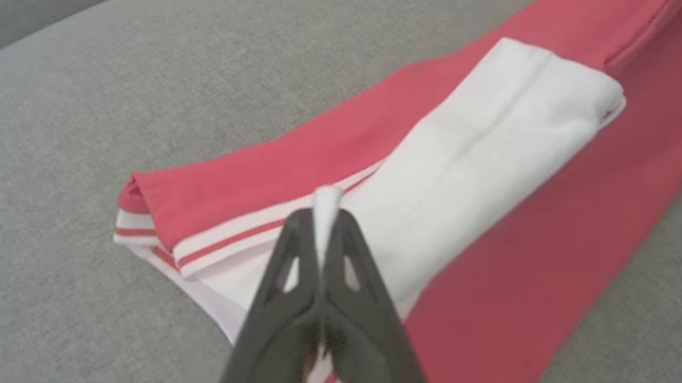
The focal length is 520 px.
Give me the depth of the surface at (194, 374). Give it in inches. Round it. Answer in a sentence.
The distance between the lens and the surface at (194, 374) is 8 inches.
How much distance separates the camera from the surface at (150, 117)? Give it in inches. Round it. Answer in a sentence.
Relative to the camera, the surface at (150, 117) sits at a depth of 11 inches.
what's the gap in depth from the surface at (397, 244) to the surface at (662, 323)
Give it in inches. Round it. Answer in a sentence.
Measured from the camera, the surface at (662, 323) sits behind the surface at (397, 244) by 4 inches.
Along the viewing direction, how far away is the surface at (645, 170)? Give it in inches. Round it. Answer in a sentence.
Along the camera's viewing axis, the surface at (645, 170) is 10 inches out.
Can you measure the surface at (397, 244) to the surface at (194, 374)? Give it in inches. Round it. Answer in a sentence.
A string stretched from the surface at (397, 244) to the surface at (194, 374) would measure 5 inches.
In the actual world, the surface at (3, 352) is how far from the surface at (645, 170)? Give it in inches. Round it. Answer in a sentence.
Taking depth into account, the surface at (3, 352) and the surface at (645, 170) are 12 inches apart.
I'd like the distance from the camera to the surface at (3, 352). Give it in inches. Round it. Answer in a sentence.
By my estimate, the surface at (3, 352) is 8 inches from the camera.
